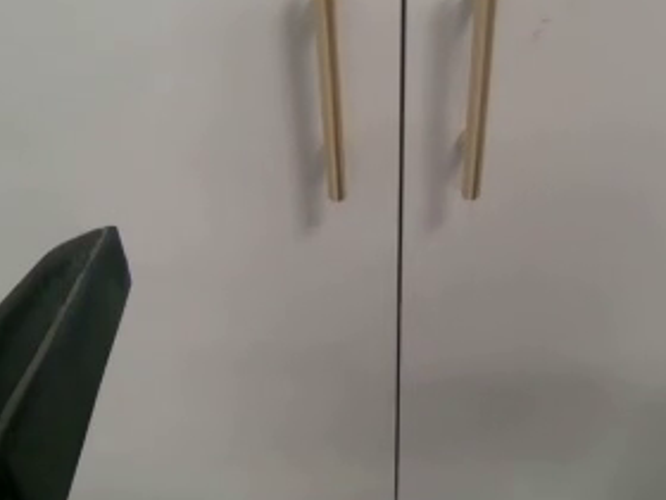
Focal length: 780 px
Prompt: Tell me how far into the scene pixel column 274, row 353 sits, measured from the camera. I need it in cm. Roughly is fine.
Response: 58 centimetres

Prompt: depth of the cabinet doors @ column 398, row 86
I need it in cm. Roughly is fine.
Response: 42 centimetres

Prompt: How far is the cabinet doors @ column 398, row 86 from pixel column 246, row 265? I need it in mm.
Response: 163 millimetres

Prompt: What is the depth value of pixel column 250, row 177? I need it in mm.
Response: 465 millimetres

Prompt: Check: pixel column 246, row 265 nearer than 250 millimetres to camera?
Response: Nope

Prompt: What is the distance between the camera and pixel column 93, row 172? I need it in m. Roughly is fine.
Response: 0.47 metres

